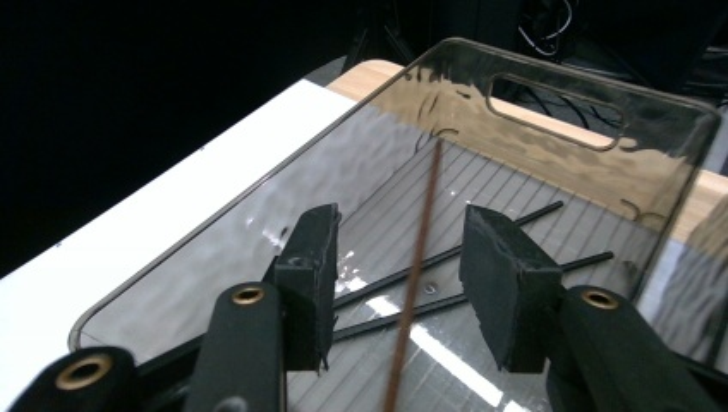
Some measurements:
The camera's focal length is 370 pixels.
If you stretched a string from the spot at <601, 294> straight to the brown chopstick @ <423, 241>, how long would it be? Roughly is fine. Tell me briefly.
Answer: The Euclidean distance from the spot at <601, 294> to the brown chopstick @ <423, 241> measures 7 inches.
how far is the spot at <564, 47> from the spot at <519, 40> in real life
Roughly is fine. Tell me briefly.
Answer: The distance separating the spot at <519, 40> and the spot at <564, 47> is roughly 10 inches.
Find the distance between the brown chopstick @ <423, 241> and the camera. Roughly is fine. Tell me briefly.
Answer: In this image, the depth of the brown chopstick @ <423, 241> is roughly 9 inches.
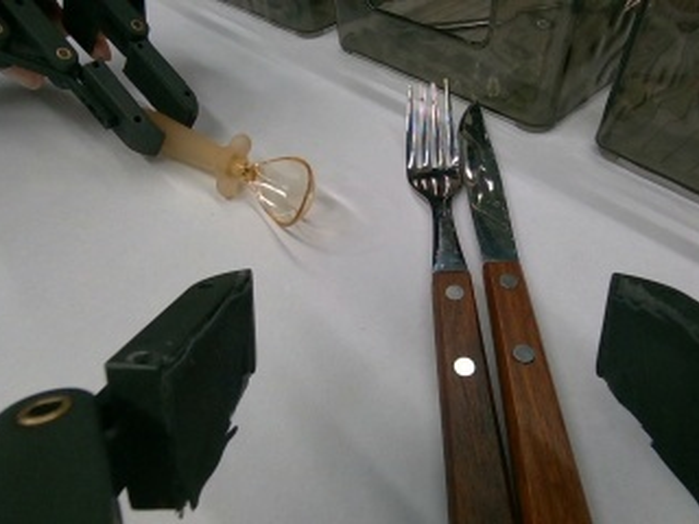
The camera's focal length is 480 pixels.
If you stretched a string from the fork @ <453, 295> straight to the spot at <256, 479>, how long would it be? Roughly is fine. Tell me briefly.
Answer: The Euclidean distance from the fork @ <453, 295> to the spot at <256, 479> measures 3 inches.
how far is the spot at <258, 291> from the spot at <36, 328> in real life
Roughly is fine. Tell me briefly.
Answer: The distance separating the spot at <36, 328> and the spot at <258, 291> is roughly 3 inches.
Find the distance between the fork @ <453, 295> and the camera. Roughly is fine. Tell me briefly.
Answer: In this image, the depth of the fork @ <453, 295> is roughly 6 inches.
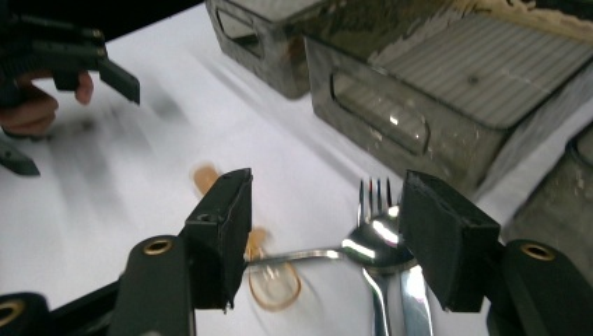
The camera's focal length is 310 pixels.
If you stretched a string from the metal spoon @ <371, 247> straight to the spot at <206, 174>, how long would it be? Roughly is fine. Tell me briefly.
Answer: The Euclidean distance from the metal spoon @ <371, 247> to the spot at <206, 174> measures 5 inches.
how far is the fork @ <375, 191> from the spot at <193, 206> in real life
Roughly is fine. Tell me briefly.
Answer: The distance separating the spot at <193, 206> and the fork @ <375, 191> is roughly 5 inches.
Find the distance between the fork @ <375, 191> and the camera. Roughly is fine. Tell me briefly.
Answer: In this image, the depth of the fork @ <375, 191> is roughly 8 inches.
